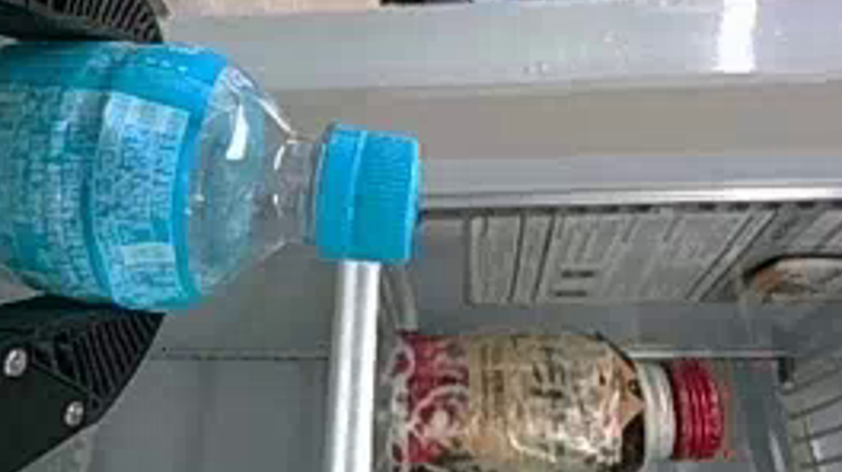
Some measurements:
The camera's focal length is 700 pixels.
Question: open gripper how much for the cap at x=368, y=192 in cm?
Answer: 2.3

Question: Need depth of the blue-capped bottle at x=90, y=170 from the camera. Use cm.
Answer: 14.0

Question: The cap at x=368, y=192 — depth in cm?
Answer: 16.1

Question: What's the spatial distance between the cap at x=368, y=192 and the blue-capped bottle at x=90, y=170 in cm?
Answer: 5.9

